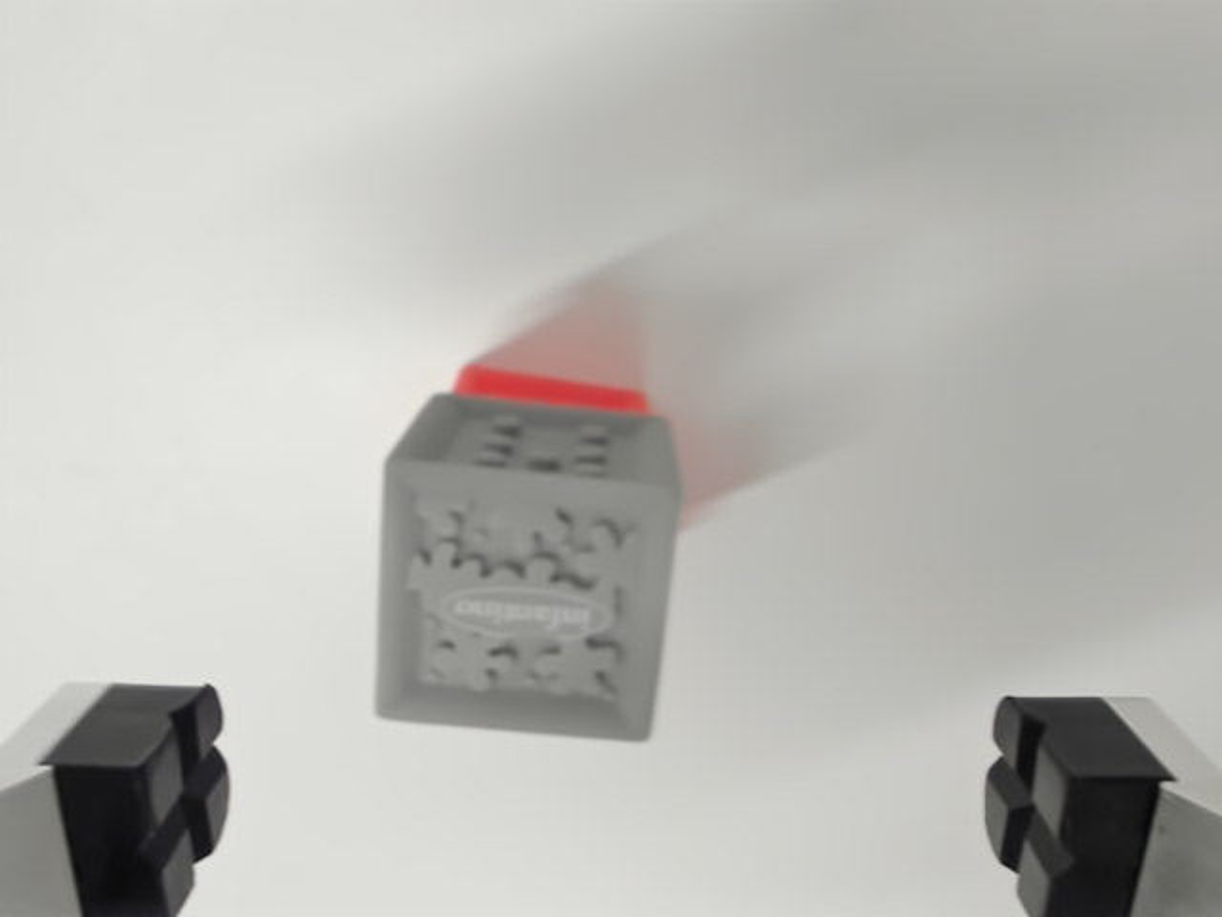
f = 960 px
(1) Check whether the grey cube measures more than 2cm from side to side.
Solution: yep
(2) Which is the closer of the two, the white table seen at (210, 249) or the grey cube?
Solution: the grey cube
